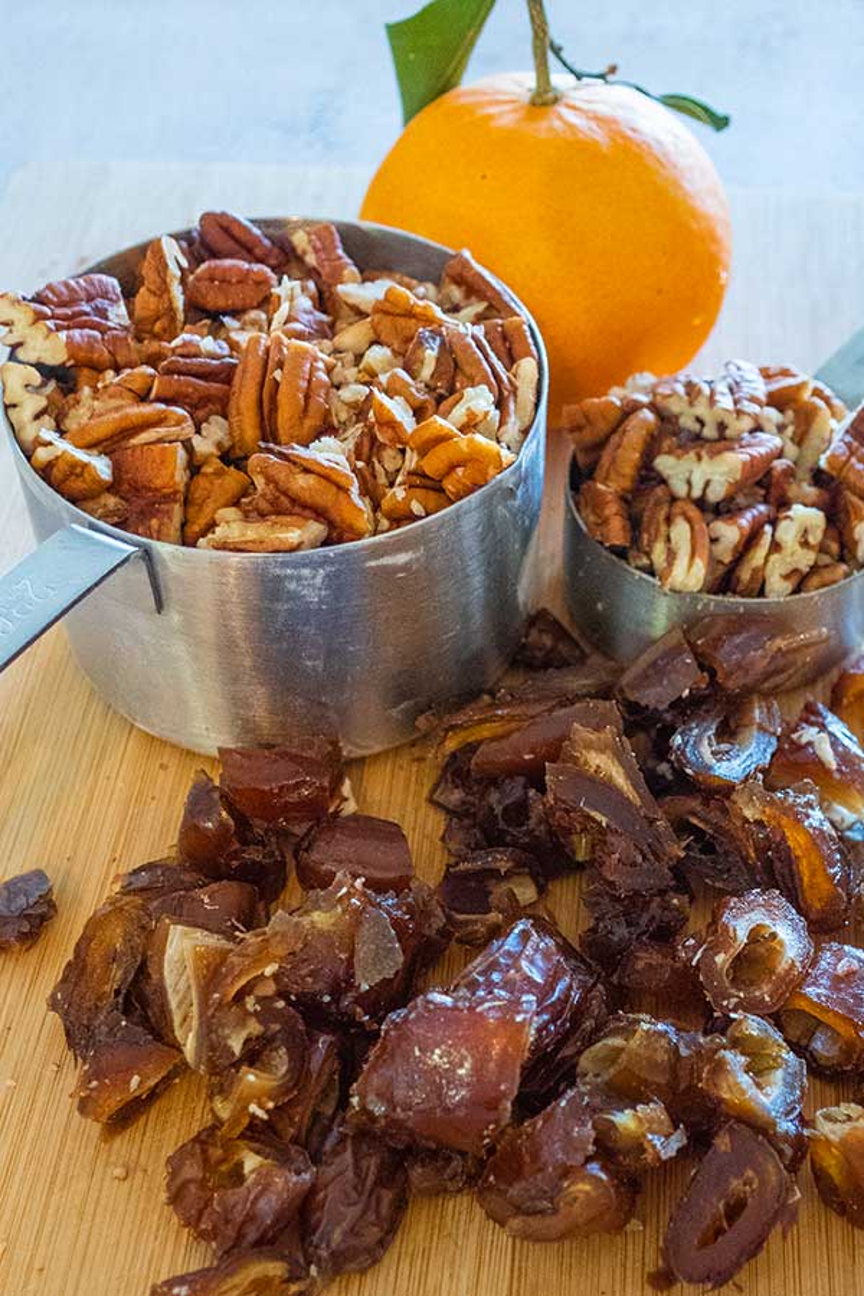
longest extent of the pecan piece at x=717, y=465: 19 millimetres
the orange at x=572, y=219 depth from viewpoint: 382 millimetres
grip width for the chopped date at x=445, y=1070: 21 millimetres
true width of the sticky date piece at x=753, y=954: 15 millimetres
the orange at x=572, y=219 length estimate: 64 millimetres
d(the pecan piece at x=717, y=465, the sticky date piece at x=753, y=954): 82 millimetres
